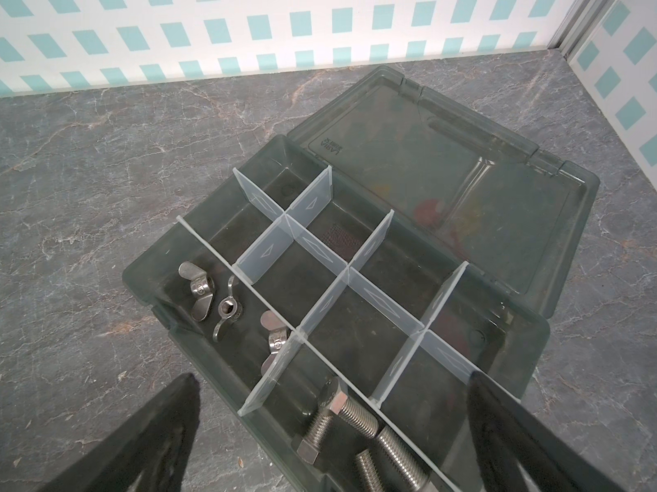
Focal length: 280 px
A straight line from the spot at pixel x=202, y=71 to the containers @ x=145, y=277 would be 34.0 cm long.
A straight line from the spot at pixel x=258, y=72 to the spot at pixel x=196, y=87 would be 10.4 cm long.
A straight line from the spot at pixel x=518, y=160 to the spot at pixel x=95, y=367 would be 48.9 cm long.
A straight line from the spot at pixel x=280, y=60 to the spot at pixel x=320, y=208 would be 28.5 cm long.
